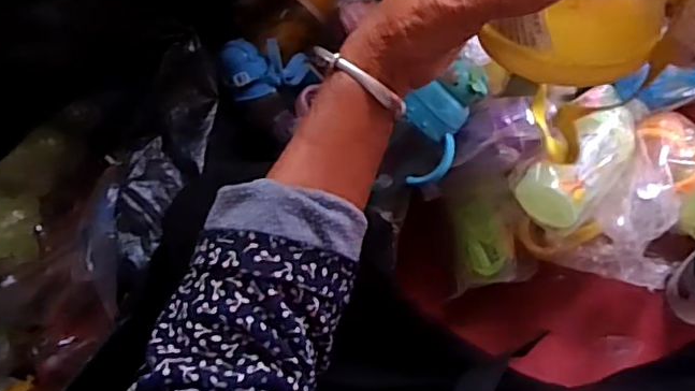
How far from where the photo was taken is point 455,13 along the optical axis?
0.301 meters

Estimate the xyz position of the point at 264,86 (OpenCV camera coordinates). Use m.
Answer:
(-0.096, -0.127, 0.726)

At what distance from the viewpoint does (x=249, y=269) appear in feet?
1.025

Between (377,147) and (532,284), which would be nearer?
(377,147)

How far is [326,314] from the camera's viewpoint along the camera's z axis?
33.4cm

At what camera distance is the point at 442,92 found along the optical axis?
2.125ft

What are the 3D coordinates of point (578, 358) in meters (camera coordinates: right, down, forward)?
(0.282, 0.199, 0.774)

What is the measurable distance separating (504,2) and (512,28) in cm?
2.8

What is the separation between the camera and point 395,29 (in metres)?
0.316

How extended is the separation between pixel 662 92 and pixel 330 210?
0.532m

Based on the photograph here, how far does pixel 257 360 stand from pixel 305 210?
0.079 metres

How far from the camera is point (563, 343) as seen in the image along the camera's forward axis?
76.8cm

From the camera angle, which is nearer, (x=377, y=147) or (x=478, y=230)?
(x=377, y=147)

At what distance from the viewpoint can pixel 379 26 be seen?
1.052 feet

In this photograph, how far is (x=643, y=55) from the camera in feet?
1.042

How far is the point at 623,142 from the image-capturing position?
0.667 meters

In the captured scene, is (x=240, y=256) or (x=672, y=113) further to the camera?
(x=672, y=113)

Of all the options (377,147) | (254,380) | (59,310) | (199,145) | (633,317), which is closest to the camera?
(254,380)

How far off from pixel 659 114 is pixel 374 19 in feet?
1.728

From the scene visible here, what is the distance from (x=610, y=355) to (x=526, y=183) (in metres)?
0.278

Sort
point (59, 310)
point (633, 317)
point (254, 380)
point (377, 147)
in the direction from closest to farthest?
point (254, 380) < point (377, 147) < point (59, 310) < point (633, 317)

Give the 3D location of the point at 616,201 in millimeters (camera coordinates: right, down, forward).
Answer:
(297, 6, 700)

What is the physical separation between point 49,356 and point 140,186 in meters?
0.283
